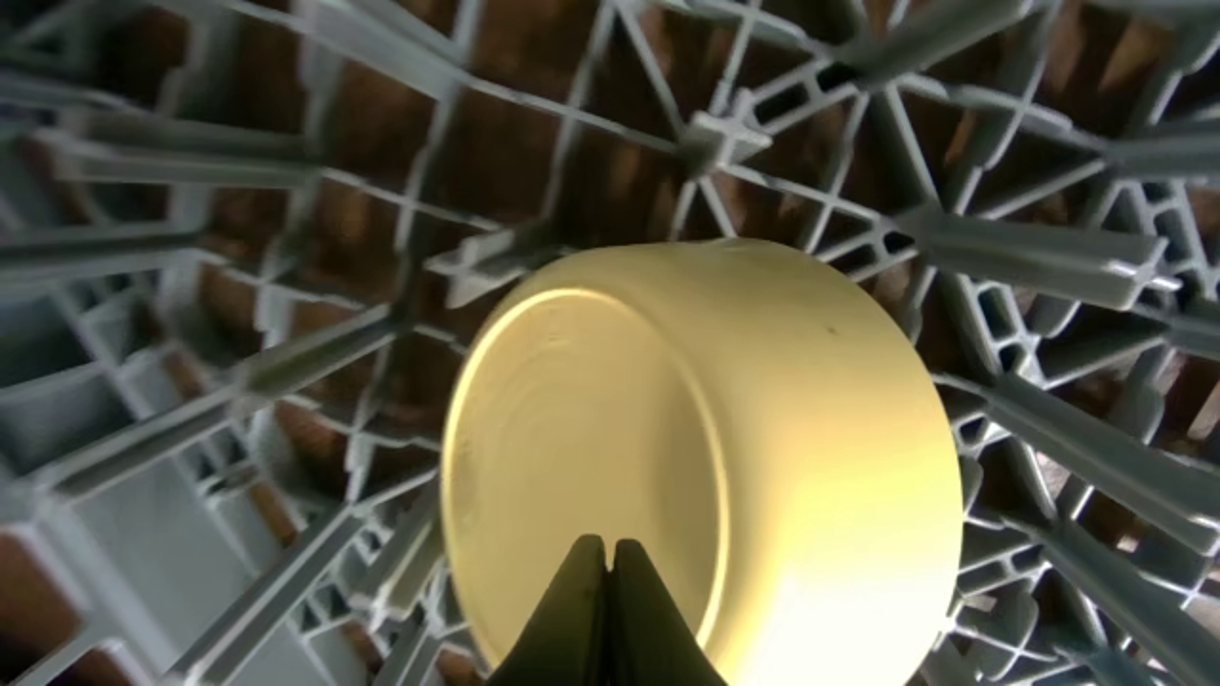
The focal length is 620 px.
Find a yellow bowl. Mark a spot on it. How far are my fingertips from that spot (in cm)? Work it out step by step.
Where the fingertips would meet: at (603, 568), depth ~ 9.5 cm
Yellow bowl: at (696, 412), depth ~ 10.6 cm
Forward = object depth - fingertip depth = 10.6 - 9.5 = 1.1 cm
Right of the fingertips ~ 1.6 cm
Down from the fingertips ~ -2.3 cm
Straight-line distance = sqrt(forward**2 + right**2 + down**2) = sqrt(1.1**2 + 1.6**2 + (-2.3)**2) = 3.0 cm
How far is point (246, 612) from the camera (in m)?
0.16
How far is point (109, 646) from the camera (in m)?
0.17
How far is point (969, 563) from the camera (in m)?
0.20
